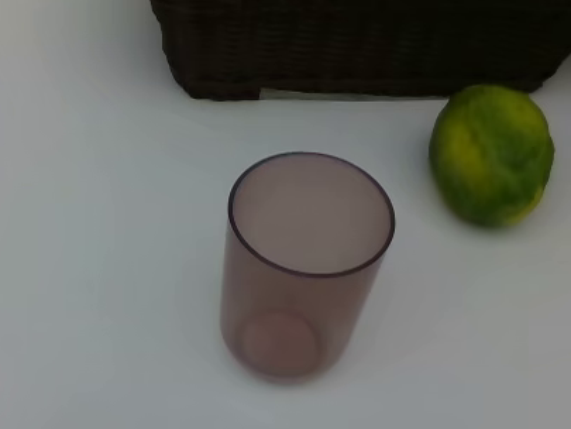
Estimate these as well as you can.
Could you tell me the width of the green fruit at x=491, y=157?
2.4in.
